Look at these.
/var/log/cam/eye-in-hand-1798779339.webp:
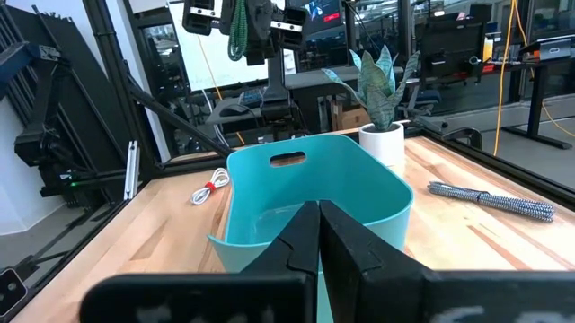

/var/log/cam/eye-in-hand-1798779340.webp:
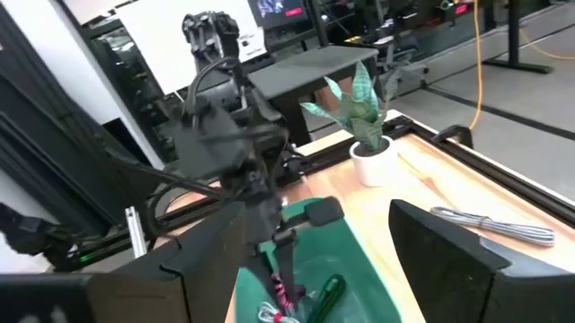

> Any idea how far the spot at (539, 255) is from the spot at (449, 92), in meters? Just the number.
2.92
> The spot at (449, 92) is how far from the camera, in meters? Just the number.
2.89
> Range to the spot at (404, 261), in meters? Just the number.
0.09
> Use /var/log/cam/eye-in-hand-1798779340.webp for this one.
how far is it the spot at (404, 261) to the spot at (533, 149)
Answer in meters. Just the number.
2.22
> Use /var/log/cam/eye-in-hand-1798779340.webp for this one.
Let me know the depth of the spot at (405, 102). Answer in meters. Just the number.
3.04
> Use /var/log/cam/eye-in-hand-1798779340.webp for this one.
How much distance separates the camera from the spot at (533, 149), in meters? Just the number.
1.77
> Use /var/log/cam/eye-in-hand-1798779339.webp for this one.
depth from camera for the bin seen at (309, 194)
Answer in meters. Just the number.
0.49
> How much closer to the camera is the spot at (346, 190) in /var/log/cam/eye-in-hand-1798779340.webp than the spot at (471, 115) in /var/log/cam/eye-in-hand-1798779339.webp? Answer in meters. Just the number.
2.98
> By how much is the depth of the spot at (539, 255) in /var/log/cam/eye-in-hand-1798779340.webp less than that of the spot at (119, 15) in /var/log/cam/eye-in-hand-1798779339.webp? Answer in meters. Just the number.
2.69
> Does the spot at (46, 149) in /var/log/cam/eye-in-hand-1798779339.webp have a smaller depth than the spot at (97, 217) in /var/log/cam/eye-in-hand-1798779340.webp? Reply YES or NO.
YES
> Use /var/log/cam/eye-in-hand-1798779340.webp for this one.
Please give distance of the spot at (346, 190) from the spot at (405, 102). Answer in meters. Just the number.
2.71
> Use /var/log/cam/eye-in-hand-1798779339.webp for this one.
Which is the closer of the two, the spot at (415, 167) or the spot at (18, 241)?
spot at (415, 167)
